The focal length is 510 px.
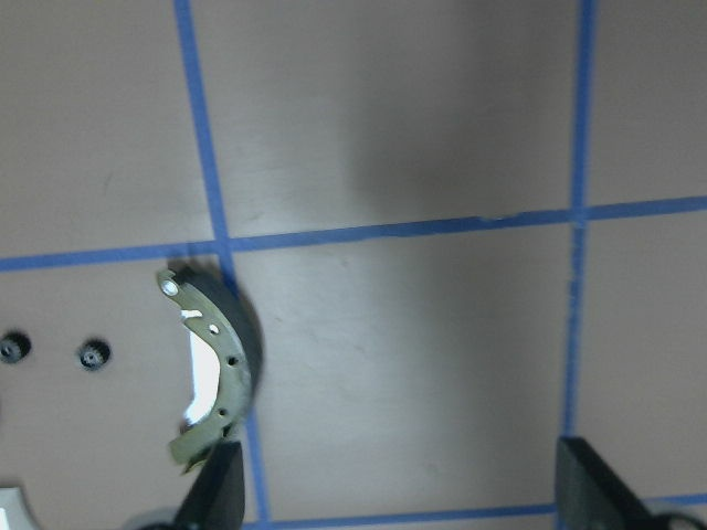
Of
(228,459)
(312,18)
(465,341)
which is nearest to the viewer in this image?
(228,459)

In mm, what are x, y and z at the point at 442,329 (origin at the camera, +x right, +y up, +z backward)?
(62, -45, -368)

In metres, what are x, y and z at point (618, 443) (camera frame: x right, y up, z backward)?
(0.201, -0.135, -0.392)

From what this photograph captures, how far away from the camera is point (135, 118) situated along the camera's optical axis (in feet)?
1.08

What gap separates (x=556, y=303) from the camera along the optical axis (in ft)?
1.18

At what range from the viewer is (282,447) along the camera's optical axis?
1.313 ft

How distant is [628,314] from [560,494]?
259 millimetres

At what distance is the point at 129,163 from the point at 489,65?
240 millimetres

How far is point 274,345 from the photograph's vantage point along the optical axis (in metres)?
0.38

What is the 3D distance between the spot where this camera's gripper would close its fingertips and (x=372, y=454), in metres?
0.26

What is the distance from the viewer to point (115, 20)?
1.023ft

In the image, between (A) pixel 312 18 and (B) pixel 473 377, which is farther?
(B) pixel 473 377

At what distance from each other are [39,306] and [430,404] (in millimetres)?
295

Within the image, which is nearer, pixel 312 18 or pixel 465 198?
pixel 312 18

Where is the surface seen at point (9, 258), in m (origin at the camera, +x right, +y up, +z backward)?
(-0.244, 0.006, -0.359)

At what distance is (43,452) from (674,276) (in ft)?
1.61

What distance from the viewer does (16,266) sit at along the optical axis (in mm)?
361

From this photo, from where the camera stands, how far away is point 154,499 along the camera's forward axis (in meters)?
0.42

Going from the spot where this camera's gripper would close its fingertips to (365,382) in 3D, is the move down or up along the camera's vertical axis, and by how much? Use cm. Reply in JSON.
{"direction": "down", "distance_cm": 2.9}

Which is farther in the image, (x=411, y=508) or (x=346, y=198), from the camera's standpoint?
(x=411, y=508)

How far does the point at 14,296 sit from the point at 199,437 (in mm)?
167

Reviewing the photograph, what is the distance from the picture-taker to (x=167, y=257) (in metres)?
0.36

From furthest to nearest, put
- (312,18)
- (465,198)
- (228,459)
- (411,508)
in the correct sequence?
(411,508)
(465,198)
(312,18)
(228,459)

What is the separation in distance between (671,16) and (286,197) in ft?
0.85

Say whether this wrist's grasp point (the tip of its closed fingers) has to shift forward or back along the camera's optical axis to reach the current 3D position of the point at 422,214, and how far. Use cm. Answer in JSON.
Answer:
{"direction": "forward", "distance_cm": 18.4}

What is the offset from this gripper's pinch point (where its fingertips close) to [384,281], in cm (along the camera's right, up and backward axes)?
(0.8, 4.8, -19.8)

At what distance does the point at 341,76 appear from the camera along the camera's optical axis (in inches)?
12.57
